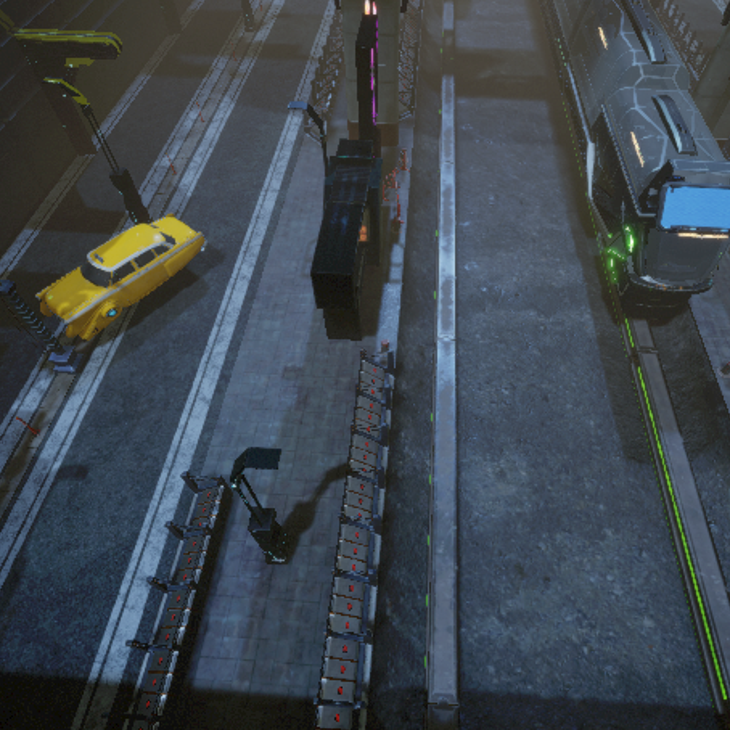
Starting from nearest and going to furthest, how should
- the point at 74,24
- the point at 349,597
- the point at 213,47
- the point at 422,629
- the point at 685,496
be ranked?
the point at 349,597
the point at 422,629
the point at 685,496
the point at 74,24
the point at 213,47

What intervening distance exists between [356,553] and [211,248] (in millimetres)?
12490

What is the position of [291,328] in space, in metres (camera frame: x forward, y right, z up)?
(17.11, -2.35, 1.24)

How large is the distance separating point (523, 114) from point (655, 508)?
68.4 ft

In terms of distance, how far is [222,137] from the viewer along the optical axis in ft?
77.3

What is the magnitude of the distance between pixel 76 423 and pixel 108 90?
18.2 meters

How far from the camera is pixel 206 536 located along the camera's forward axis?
12.7 meters

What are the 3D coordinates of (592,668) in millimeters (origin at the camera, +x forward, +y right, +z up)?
(12365, 5486, -7221)

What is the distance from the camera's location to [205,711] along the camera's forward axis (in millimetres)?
11429

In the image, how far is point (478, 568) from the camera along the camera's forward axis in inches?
541

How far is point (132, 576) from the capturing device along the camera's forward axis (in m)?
13.0

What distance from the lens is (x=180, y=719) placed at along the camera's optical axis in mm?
11378

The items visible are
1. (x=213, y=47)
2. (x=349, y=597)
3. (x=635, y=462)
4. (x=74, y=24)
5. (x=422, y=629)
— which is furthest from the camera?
(x=213, y=47)

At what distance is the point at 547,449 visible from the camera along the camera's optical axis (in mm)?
15519

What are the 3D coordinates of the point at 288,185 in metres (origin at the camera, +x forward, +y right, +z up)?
(21.41, -3.13, 7.55)

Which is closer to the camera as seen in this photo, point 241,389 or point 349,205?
point 349,205

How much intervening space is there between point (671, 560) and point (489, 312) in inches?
373

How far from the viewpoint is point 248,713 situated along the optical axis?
37.3 feet

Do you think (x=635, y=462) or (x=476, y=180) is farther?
(x=476, y=180)

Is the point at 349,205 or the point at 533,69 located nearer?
the point at 349,205

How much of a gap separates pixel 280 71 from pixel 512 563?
85.7ft

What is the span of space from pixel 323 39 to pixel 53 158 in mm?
16339

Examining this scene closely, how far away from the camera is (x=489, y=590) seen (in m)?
13.4
